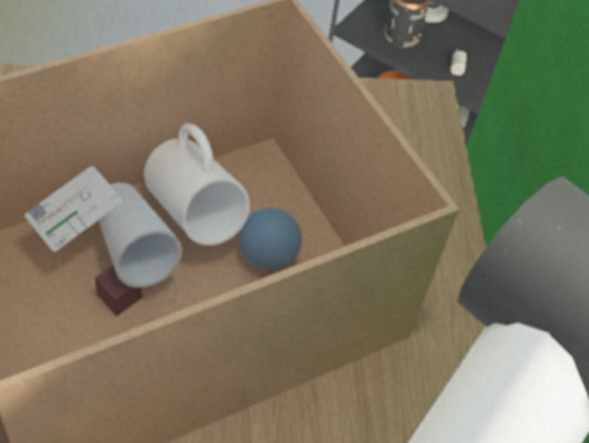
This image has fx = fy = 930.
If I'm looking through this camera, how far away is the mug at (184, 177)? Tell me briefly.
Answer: Somewhere near 36.8 in.
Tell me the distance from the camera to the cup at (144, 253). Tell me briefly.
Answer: Approximately 37.6 in.
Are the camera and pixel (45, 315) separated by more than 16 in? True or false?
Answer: true
